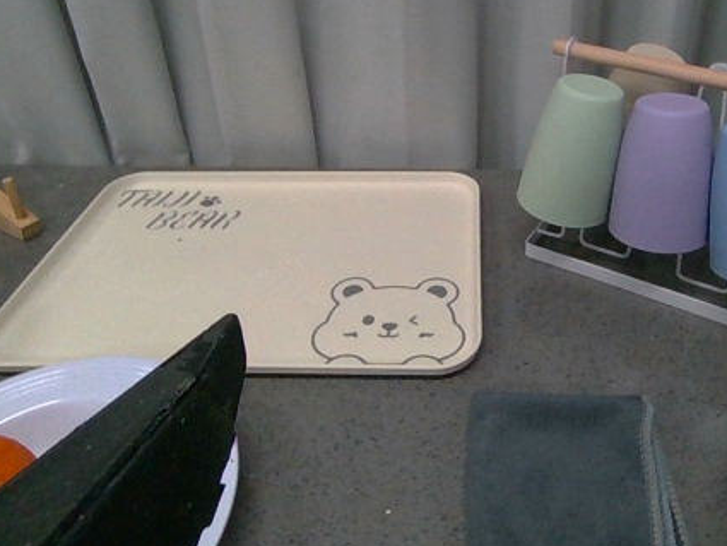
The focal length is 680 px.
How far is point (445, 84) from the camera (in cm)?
70.6
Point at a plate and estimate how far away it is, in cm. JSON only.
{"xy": [36, 406], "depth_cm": 43.4}
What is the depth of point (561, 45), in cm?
56.9
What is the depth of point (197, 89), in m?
0.720
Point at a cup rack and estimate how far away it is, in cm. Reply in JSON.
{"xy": [679, 281], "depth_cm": 56.3}
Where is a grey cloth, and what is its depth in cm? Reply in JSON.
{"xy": [568, 495], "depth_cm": 39.5}
